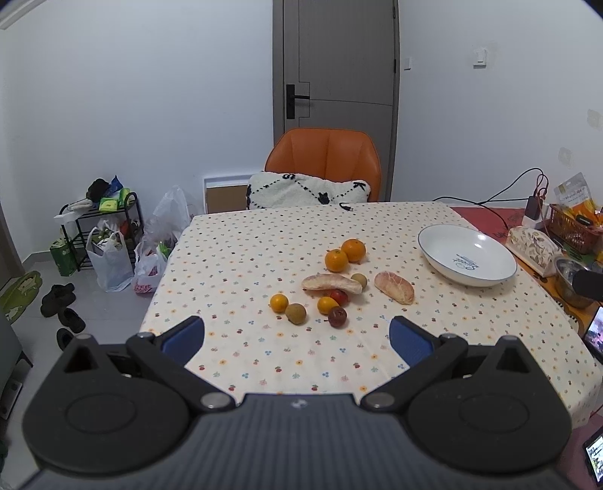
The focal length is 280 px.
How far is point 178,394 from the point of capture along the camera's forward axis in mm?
61

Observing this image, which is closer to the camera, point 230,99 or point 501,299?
point 501,299

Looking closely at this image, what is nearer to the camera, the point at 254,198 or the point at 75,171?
the point at 254,198

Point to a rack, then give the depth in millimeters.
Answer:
(132, 199), 1719 millimeters

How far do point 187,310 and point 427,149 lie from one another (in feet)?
5.47

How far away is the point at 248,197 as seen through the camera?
110.2cm

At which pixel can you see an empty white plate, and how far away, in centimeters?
(467, 255), 50.1 centimeters

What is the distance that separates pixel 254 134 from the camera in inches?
68.89

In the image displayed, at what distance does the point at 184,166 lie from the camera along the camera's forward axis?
69.30 inches

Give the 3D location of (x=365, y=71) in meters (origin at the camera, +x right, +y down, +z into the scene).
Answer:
(0.465, -1.252, 1.621)

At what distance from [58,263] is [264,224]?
2.07 m

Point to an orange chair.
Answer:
[323,158]

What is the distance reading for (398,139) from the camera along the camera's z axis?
1.86 metres

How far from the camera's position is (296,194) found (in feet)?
3.48

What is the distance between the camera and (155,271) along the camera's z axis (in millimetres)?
1495

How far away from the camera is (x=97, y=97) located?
1.36 m

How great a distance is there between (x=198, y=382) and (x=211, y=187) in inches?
73.20

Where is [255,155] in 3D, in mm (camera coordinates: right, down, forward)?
(-292, -655, 1824)

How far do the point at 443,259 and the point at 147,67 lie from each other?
198.3 centimetres

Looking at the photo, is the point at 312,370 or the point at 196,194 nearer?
the point at 312,370
